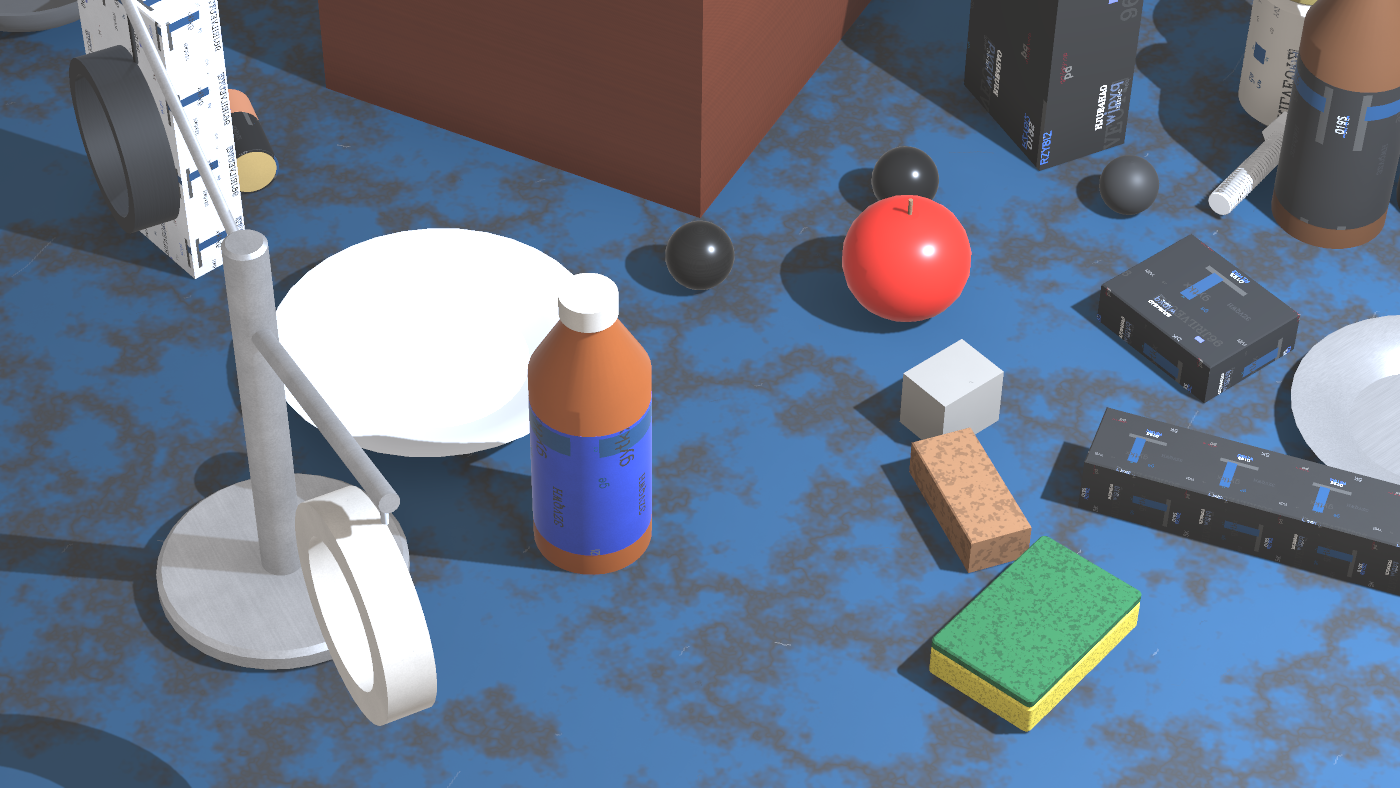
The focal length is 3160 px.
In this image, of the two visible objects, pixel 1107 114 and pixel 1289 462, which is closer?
pixel 1289 462

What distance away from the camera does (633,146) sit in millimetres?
1860

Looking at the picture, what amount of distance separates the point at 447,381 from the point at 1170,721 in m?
0.448

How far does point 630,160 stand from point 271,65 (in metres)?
0.257

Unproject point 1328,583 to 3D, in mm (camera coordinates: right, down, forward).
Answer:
(331, 100, 1669)

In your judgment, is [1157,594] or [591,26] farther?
[591,26]

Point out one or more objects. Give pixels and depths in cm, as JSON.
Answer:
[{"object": "ball", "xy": [1129, 185], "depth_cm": 185.3}]

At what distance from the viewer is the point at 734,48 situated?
1829 millimetres

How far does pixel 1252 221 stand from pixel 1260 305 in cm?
10.9

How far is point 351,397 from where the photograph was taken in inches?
69.07

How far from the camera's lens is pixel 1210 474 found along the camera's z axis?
167.4cm

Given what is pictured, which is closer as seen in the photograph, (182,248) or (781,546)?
(781,546)

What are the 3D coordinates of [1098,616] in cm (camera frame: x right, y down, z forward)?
(20.3, 11.4, 161.6)

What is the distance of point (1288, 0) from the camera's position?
1869 millimetres

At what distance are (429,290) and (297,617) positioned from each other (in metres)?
0.263

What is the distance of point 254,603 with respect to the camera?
5.355ft

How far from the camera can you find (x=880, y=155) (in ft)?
6.282

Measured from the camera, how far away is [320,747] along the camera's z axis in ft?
5.192
